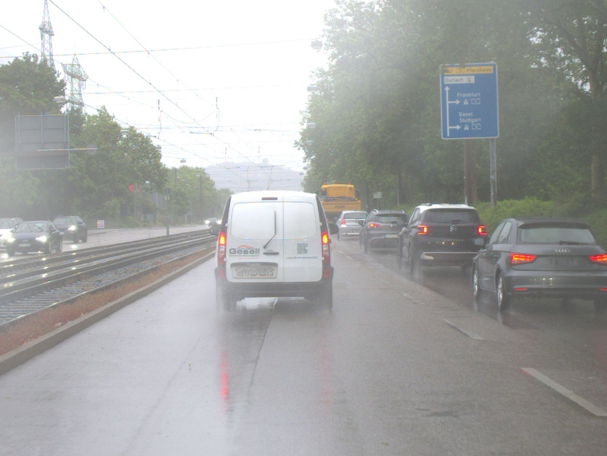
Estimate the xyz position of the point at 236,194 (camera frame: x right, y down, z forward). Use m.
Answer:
(-0.94, -0.47, 19.46)

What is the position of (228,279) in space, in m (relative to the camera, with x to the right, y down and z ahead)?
(-1.05, 0.71, 19.17)

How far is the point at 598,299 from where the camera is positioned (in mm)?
19536

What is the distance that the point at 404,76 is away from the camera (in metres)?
74.7

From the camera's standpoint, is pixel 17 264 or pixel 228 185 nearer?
pixel 228 185

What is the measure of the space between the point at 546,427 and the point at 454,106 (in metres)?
53.9

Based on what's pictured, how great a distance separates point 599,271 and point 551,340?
47.6 inches

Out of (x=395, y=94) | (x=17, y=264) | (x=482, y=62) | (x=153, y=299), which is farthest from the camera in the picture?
(x=395, y=94)

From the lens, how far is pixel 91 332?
17.0 m

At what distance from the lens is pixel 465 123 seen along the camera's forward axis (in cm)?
6323

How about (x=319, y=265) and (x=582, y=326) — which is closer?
(x=582, y=326)

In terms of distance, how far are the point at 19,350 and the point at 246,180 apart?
5042mm

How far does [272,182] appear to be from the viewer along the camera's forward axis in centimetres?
1946

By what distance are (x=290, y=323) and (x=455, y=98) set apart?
45.0 meters

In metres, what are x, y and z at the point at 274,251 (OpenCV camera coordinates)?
(-0.41, 0.33, 19.37)

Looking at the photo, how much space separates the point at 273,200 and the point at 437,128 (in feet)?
146

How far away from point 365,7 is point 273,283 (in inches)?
2253

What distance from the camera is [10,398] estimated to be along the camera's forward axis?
11.4 meters

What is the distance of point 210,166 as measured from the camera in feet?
64.2

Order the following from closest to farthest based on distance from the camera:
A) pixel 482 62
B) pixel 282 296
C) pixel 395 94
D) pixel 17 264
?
pixel 282 296 < pixel 17 264 < pixel 482 62 < pixel 395 94

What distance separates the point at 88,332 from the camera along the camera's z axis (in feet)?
55.2

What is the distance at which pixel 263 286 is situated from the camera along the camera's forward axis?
19.4 meters

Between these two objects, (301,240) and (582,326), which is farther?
(301,240)
